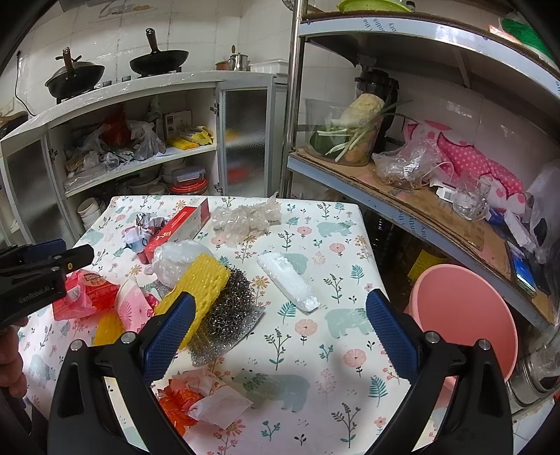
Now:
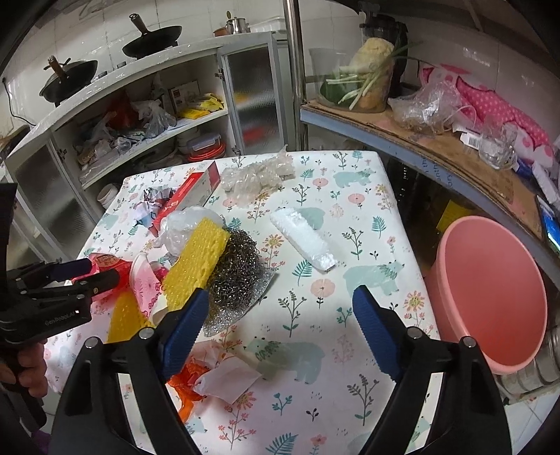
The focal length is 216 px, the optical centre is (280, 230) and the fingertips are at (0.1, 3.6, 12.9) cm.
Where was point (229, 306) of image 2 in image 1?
[220, 339]
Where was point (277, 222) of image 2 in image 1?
[264, 265]
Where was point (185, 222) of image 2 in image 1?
[181, 254]
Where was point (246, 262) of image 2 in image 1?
[241, 299]
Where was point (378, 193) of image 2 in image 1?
[357, 243]
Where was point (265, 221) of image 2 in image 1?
[252, 262]
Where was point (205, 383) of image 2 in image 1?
[202, 409]
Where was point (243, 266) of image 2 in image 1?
[238, 303]
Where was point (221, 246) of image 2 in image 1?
[223, 282]
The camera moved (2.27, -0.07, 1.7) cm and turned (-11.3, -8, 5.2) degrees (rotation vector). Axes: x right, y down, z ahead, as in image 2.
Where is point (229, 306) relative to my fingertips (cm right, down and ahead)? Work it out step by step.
Match in image 1: (220, 339)
Lens distortion: too large to triangulate
Depth ≈ 17.0 cm
Right of the camera ≈ -4.3 cm
Down from the camera ≈ 6.4 cm
Offset = (right, down, depth) − fingertips = (-4.3, 6.4, 17.0) − (0.1, 3.6, 12.9) = (-4.4, 2.8, 4.1) cm
Between the fingers? no
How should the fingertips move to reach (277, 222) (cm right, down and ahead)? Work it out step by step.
Match in image 1: (264, 265)
Lens distortion: small
Without the rotation = (264, 265) rotated by (11.3, 8, -5.2) degrees = (296, 222)
Disparity in x = 296 − 277 = 19 px
Pixels from centre = 296 − 280 = 16 px
Depth = (focal length × move right − pixels from centre × move ahead) / disparity = (216 × 2.27 − 16 × 1.7) / 19 = (490.32 − 27.2) / 19 = 463.12 / 19 = 24.4 cm
Right of the camera = (x − centre x) × depth / focal length = (277 − 280) × 24.4 / 216 = -0.3 cm
Down from the camera = (y − centre y) × depth / focal length = (222 − 230) × 24.4 / 216 = -0.9 cm
Offset = (right, down, depth) − fingertips = (-0.3, -0.9, 24.4) − (0.1, 3.6, 12.9) = (-0.4, -4.5, 11.5) cm
Between the fingers? no
